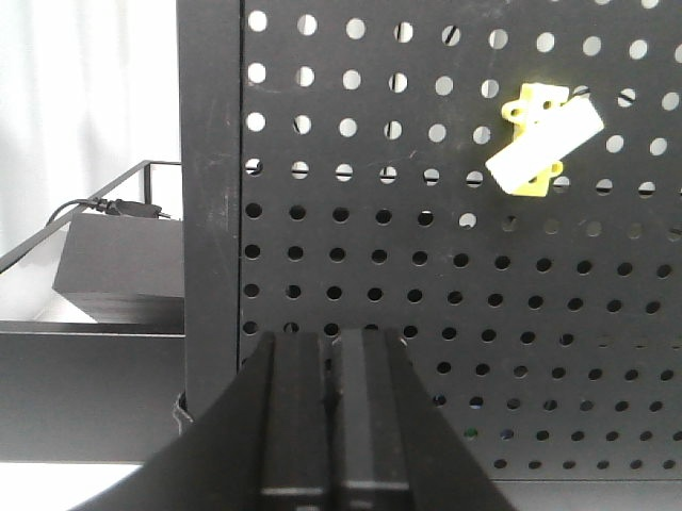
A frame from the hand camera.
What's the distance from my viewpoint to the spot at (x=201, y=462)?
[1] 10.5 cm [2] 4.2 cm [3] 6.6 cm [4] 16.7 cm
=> [3]
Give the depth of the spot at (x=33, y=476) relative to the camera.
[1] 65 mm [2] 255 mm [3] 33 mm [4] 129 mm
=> [2]
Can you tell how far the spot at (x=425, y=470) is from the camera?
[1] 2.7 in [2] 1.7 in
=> [1]
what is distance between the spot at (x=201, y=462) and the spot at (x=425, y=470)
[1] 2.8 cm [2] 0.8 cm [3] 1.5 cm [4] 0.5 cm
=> [1]
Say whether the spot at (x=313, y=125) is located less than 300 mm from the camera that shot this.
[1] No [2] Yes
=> [2]
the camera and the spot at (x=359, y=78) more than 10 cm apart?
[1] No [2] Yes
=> [2]
